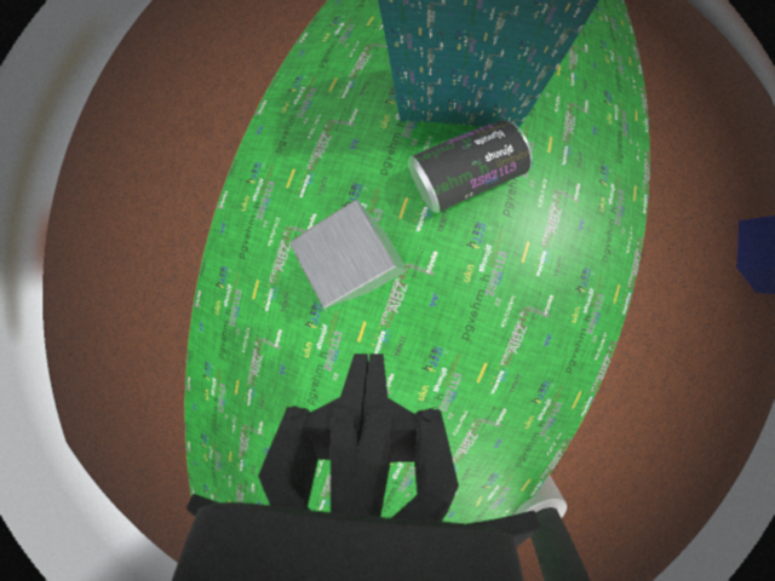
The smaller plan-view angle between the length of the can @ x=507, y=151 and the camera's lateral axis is 26 degrees.
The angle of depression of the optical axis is 83 degrees.
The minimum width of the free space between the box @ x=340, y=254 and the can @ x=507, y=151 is 6 cm.
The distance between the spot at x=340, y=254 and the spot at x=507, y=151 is 20 cm.
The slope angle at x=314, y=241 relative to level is 0 degrees.
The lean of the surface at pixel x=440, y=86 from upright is 0 degrees.
